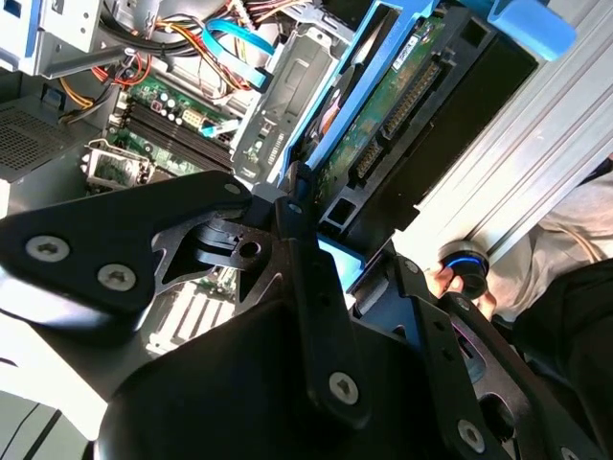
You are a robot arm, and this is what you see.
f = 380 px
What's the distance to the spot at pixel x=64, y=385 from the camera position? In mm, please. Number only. 63
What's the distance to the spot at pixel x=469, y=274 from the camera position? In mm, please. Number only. 470
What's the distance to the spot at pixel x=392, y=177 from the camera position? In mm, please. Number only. 124
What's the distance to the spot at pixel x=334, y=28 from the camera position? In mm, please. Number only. 234
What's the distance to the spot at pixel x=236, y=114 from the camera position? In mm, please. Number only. 429
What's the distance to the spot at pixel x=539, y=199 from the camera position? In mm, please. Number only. 458
